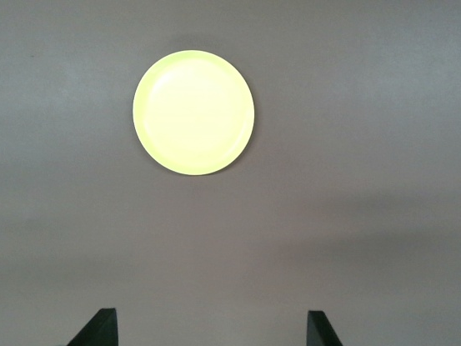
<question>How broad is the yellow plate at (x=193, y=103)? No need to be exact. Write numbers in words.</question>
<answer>Seven inches</answer>
